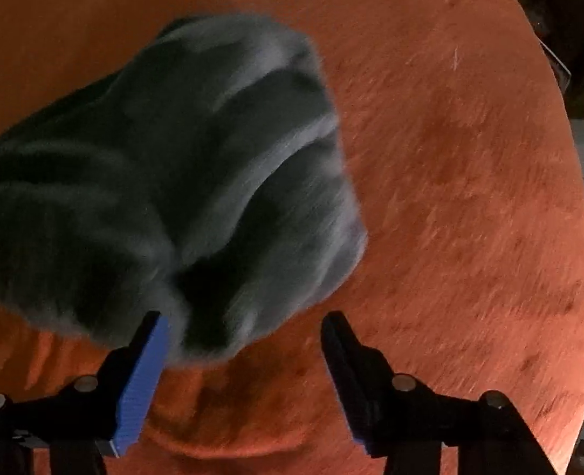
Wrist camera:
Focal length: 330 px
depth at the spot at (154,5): 30.8cm
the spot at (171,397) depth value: 22.3cm
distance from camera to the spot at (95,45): 30.7cm
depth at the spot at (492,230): 23.6cm
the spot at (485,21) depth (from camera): 25.6cm
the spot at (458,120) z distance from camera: 24.7cm
